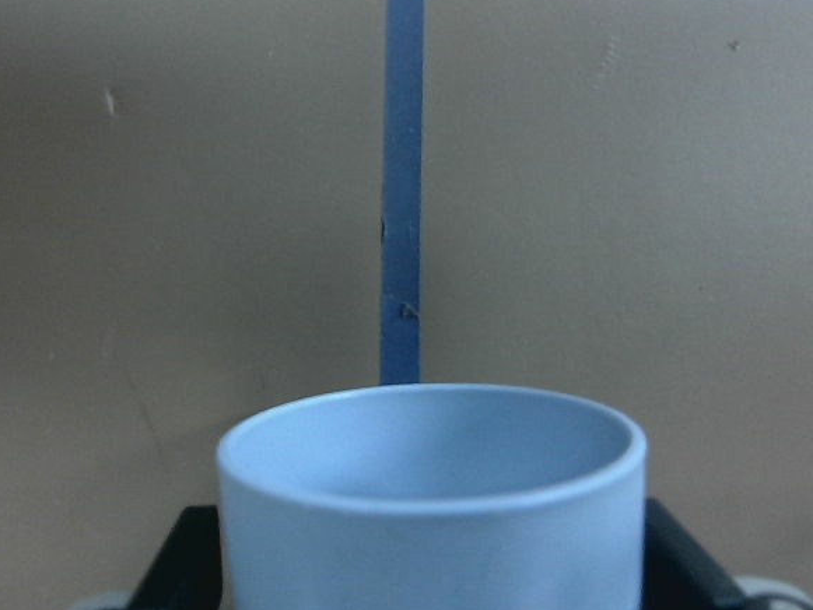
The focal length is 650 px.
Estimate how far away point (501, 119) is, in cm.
17.3
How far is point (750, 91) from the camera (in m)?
0.181
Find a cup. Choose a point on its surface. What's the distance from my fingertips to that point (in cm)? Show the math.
Where the fingertips would meet: pixel (416, 517), depth ≈ 16.0 cm
Cup: pixel (407, 505), depth ≈ 10.5 cm
Forward = object depth − fingertip depth = 10.5 − 16.0 = -5.5 cm
Right of the fingertips ≈ -0.6 cm
Down from the fingertips ≈ -2.2 cm
Straight-line distance = √(forward² + right² + down²) = √((-5.5)² + (-0.6)² + (-2.2)²) = 6.0 cm
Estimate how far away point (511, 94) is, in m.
0.173
